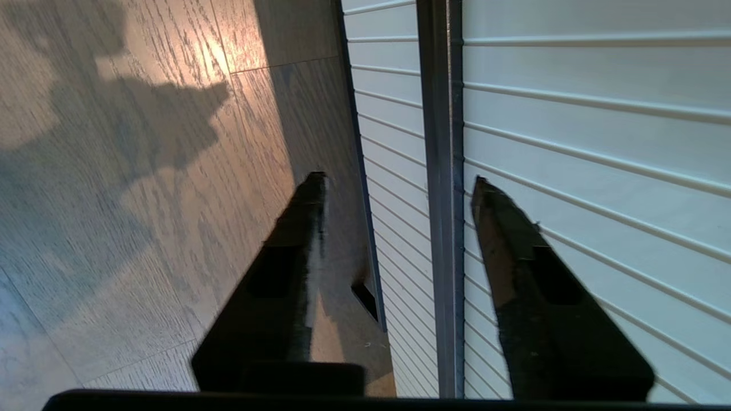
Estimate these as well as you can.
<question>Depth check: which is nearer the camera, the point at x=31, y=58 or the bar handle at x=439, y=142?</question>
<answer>bar handle at x=439, y=142</answer>
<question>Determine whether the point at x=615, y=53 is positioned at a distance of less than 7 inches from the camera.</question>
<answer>yes</answer>
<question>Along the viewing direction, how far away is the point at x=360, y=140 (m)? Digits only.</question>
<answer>0.356</answer>
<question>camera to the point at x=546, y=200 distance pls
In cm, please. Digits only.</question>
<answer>17.1</answer>
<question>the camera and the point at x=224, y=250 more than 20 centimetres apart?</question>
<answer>yes</answer>
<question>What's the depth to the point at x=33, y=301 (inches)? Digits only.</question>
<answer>15.0</answer>
